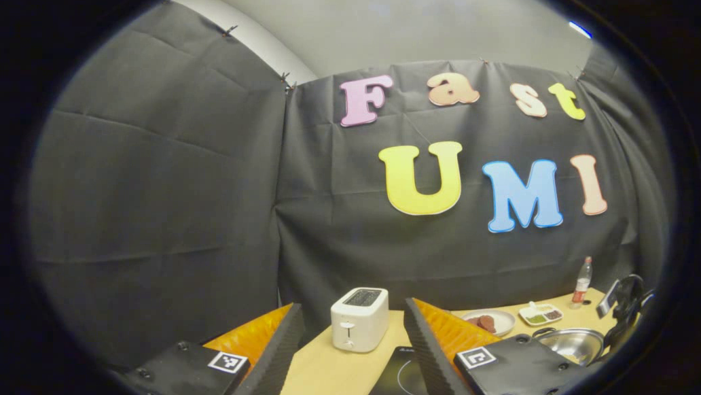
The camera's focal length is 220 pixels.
Estimate the distance between the camera and point (350, 78). Tell me briefly.
The camera is 46.7 inches from point (350, 78).
How far off is point (518, 282) from point (455, 161)? Tell me briefly.
roughly 26.6 inches
Tell me the distance between the camera and point (455, 161). Tell me briefly.
I'd estimate 34.0 inches.
is point (297, 197) nearer to camera compared to point (275, 368)
Yes or no?
No
Let me know the depth of point (518, 282). Tell me briefly.
25.8 inches from the camera.
Where along the depth axis is point (368, 99), counting from the camera? Tell me briefly.
Maybe 43.0 inches.
What's the range from the camera to point (351, 215)? Tell me briefly.
38.1 inches or so.
